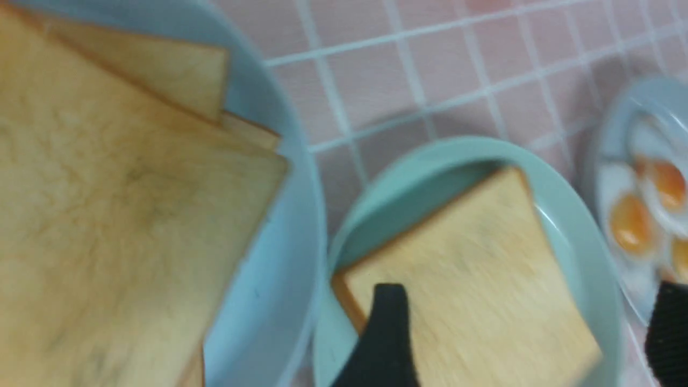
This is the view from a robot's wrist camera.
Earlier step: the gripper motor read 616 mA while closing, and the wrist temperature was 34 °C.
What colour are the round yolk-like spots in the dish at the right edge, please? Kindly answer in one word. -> Orange
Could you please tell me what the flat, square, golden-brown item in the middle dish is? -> A slice of bread or toast
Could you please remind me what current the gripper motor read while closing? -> The gripper motor read 616 mA while closing.
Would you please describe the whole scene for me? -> Several dishes sit on a surface with a pale grid pattern, seen from above. Square, bread-like slices are in the dishes at the left and centre, and the dish at the right holds what look like fried eggs. Dark, blurry gripper tips show at the bottom and right edges.
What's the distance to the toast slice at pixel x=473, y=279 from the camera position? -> Roughly 22.1cm
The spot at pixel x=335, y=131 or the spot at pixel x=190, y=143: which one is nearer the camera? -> The spot at pixel x=190, y=143
